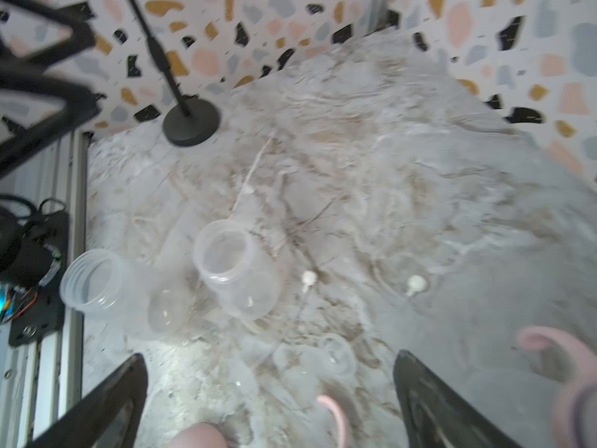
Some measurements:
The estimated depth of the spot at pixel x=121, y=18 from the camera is 16.4 inches.
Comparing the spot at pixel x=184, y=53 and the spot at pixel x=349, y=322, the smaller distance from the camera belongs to the spot at pixel x=349, y=322.
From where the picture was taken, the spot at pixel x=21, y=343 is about 11.9 inches away.
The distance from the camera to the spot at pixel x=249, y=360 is 11.6 inches.
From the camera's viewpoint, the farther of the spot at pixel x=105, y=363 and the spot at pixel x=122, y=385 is the spot at pixel x=105, y=363.
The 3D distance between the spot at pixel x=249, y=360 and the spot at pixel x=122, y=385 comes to 9.6 inches.
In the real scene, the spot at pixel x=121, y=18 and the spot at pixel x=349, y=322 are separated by 23.7 inches, point to point.
